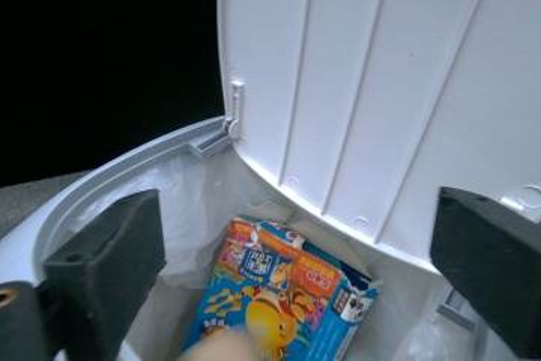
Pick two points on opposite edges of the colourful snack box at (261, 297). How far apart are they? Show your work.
True size ≈ 11.1 cm
Edges: (211, 278), (354, 334)
Apparent size = sqrt((354 - 211)^2 + (334 - 278)^2) = 154 px
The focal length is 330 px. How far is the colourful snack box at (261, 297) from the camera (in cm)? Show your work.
Distance from the camera = focal length * true size / apparent size = 330 * 11.1 / 154 = 23.8 cm
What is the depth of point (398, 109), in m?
0.13
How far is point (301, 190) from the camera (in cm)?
18.8
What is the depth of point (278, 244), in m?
0.24
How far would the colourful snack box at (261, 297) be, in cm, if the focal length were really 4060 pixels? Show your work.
Distance from the camera = focal length * true size / apparent size = 4060 * 11.1 / 154 = 292.6 cm
